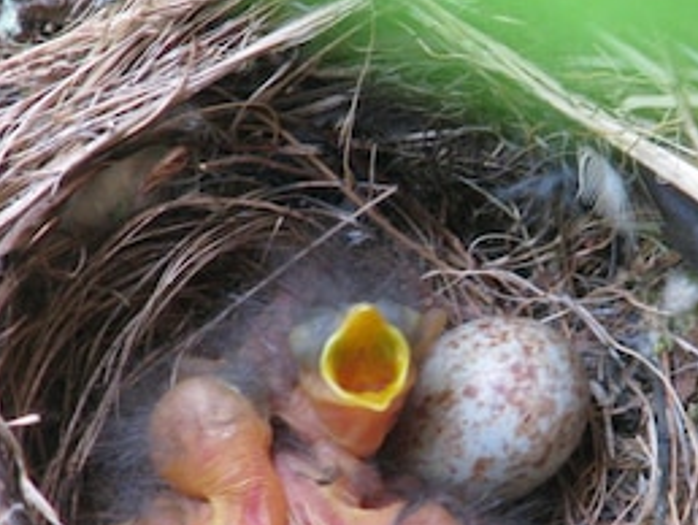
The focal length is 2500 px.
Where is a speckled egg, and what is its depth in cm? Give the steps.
Location: (493, 409)
Opposite edges: (409, 472), (572, 347)
Apparent span = sqrt((572 - 409)^2 + (472 - 347)^2) = 205 px
Physical span: about 1.8 cm
Distance from the camera = focal length * physical span / apparent span = 2500 * 1.8 / 205 = 22.0 cm
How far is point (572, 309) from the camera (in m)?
0.22
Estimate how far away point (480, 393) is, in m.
0.21
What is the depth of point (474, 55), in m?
0.21
